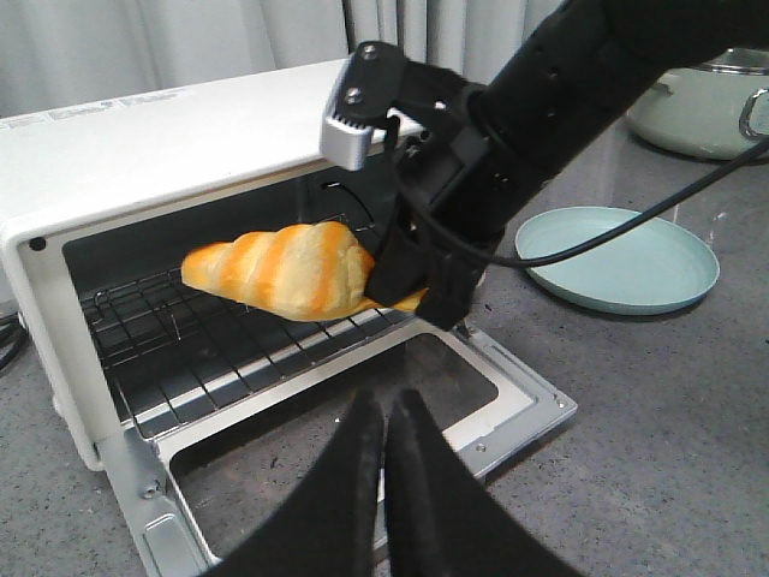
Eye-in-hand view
Align with the bread near (303, 271): left or right?

left

What is the depth gap between the gripper fingertips and the bread near (303, 271), along the approach direction only?

about 0.220 m

